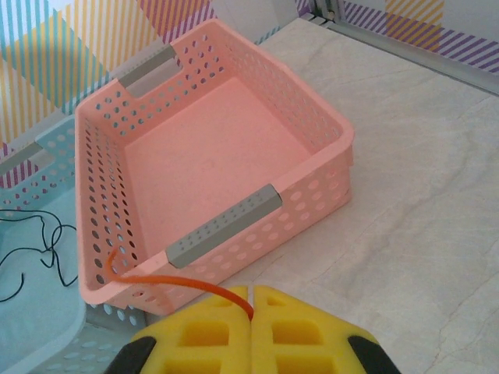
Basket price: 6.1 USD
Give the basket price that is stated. 6.1 USD
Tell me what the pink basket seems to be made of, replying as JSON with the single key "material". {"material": "plastic"}
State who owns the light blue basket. Can't tell from the photo.
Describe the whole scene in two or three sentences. A pink basket with grey handles sits on a pale, marble-look surface, next to a light blue basket with a thin black cord in it. Yellow gripper fingers reach in from the bottom of the view, holding an orange strand that curves over the edge of the pink basket. Behind them is a colourful patterned backdrop with stripes and diamonds.
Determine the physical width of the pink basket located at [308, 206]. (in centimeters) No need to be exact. 21 centimetres
